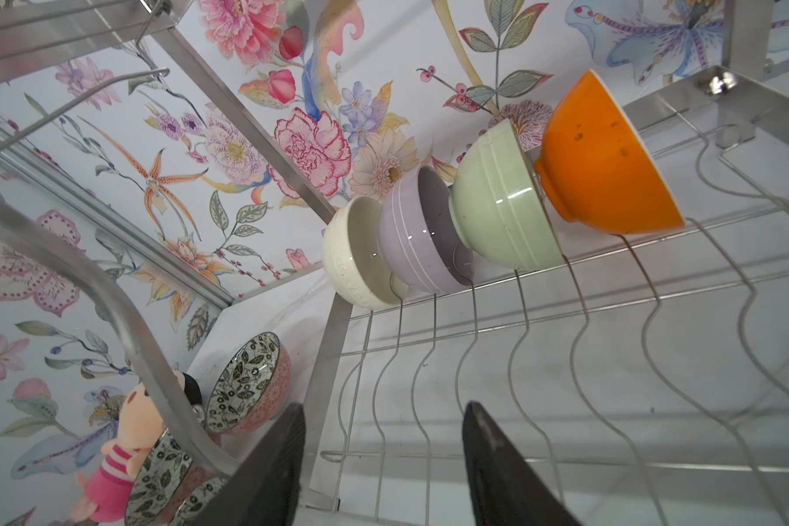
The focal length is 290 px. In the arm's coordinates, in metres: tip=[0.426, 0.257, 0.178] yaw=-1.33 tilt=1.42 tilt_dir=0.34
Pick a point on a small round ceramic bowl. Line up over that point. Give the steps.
Small round ceramic bowl: at (419, 239)
Going straight down, the gripper lands: below the image
Error right in the image: about 0.007 m
Error up in the image: about 0.139 m
Image right, in the arm's axes = (cos(yaw), sin(yaw)) = (cos(-1.33), sin(-1.33)) = (0.238, -0.971)
Image up, in the arm's axes = (-sin(yaw), cos(yaw)) = (0.971, 0.238)
Move = error right * image right + error up * image up = 0.007 * (0.238, -0.971) + 0.139 * (0.971, 0.238) = (0.137, 0.026) m
New position = tip + move = (0.426, 0.257) + (0.137, 0.026) = (0.563, 0.283) m
Length of the move = sqrt(0.137^2 + 0.026^2) = 0.139 m
Lined up to begin with (within 0.02 m)? 0.139 >= 0.02, so no
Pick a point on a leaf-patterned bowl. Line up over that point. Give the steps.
Leaf-patterned bowl: at (250, 389)
Going straight down, the gripper lands: below the image
Error right in the image: about -0.310 m
Error up in the image: about 0.170 m
Image right, in the arm's axes = (cos(yaw), sin(yaw)) = (cos(-1.33), sin(-1.33)) = (0.238, -0.971)
Image up, in the arm's axes = (-sin(yaw), cos(yaw)) = (0.971, 0.238)
Move = error right * image right + error up * image up = -0.310 * (0.238, -0.971) + 0.170 * (0.971, 0.238) = (0.091, 0.341) m
New position = tip + move = (0.426, 0.257) + (0.091, 0.341) = (0.517, 0.598) m
Length of the move = sqrt(0.091^2 + 0.341^2) = 0.353 m
Lined up to begin with (within 0.02 m)? 0.353 >= 0.02, so no
